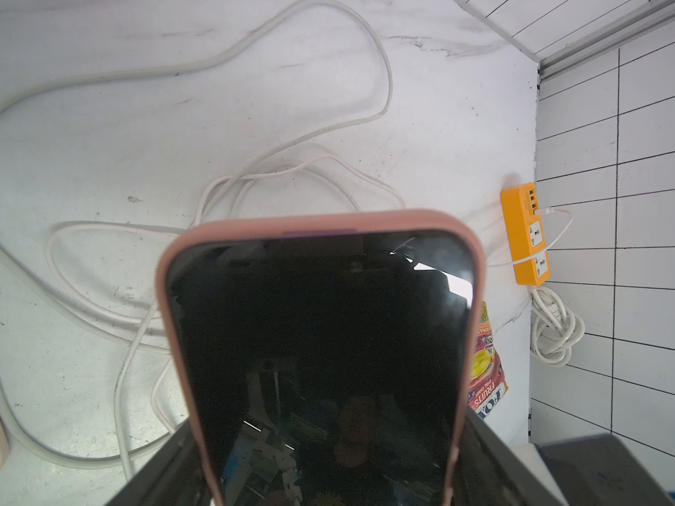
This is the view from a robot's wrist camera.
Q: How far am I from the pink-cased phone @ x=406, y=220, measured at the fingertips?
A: about 6.9 centimetres
